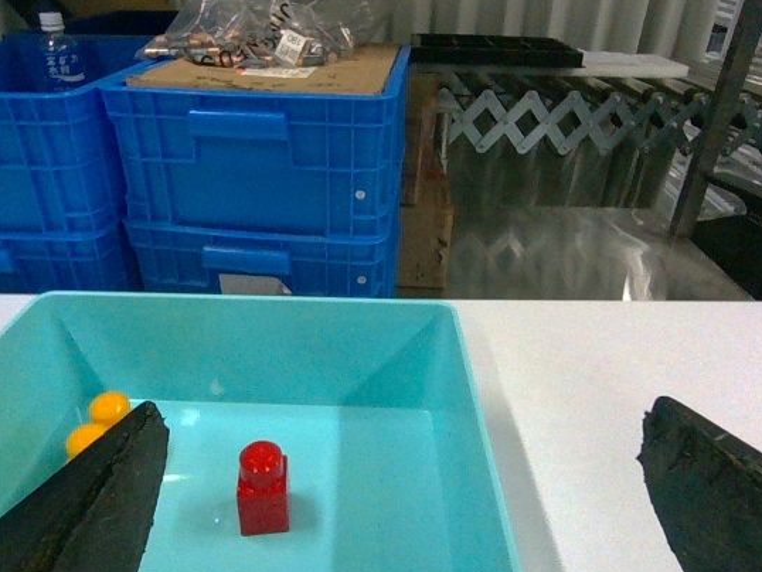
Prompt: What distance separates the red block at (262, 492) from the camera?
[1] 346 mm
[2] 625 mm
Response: 1

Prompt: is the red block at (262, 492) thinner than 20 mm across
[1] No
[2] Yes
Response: 1

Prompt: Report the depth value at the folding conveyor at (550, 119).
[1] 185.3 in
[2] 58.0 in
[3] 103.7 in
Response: 2

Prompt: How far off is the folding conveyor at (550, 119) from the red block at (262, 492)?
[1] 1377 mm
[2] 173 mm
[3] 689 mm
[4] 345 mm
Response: 1

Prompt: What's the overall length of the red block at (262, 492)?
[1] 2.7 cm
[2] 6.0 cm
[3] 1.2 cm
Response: 2

